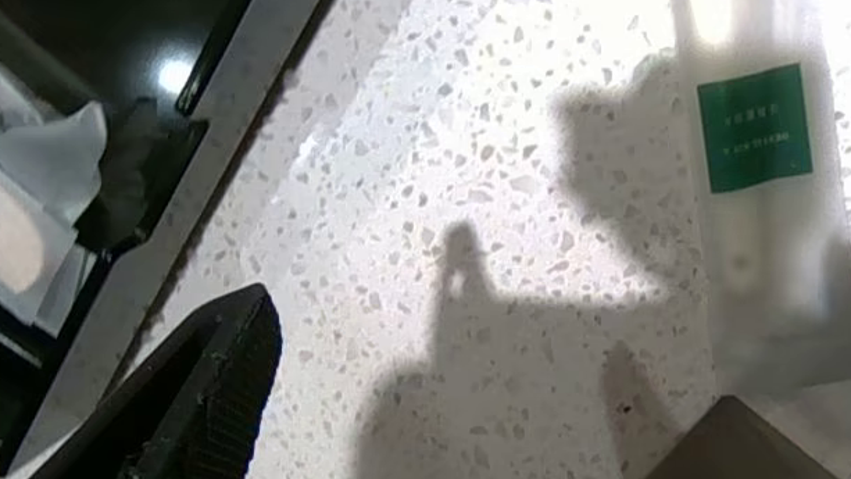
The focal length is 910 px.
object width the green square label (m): 0.03
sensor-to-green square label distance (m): 0.23
